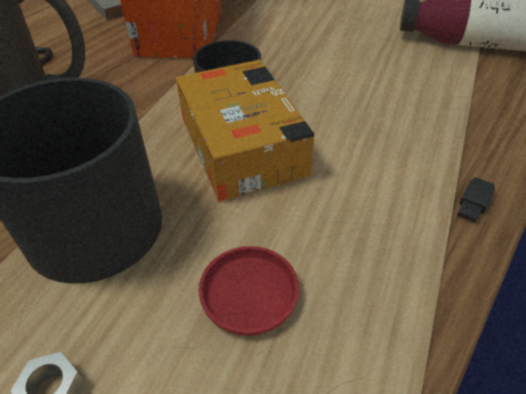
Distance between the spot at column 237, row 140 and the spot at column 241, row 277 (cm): 9 centimetres
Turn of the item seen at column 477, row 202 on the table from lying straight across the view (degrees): 56 deg
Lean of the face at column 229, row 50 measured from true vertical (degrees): 3 deg
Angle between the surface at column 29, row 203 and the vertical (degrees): 0 deg
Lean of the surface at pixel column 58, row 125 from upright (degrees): 0 deg
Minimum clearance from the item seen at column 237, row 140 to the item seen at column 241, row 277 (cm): 5 centimetres
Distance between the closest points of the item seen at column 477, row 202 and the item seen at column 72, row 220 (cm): 19 centimetres
